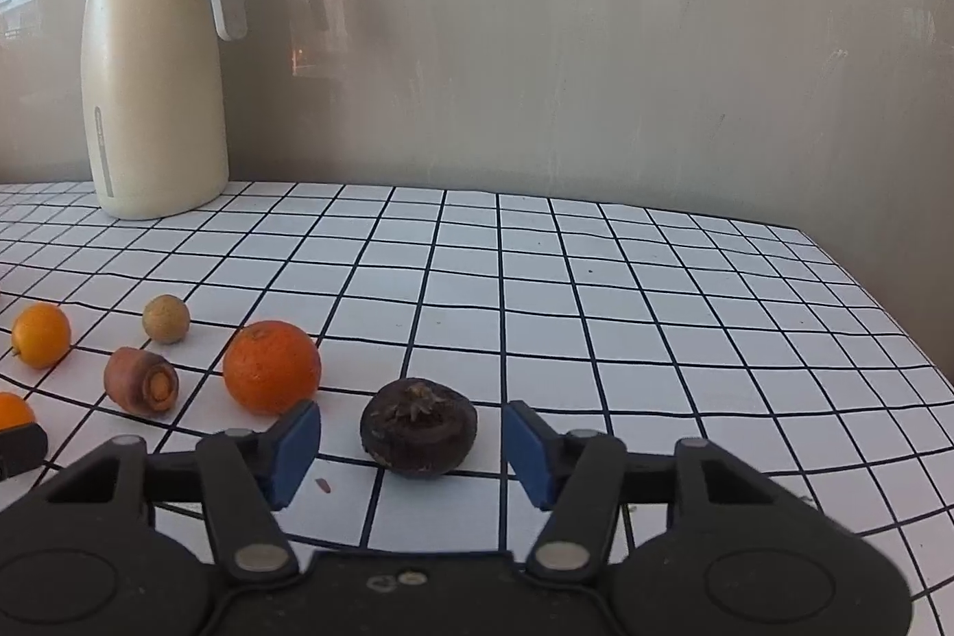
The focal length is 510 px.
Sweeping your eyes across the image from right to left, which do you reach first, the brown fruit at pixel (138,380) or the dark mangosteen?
the dark mangosteen
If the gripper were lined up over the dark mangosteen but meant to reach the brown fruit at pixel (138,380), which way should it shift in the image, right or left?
left
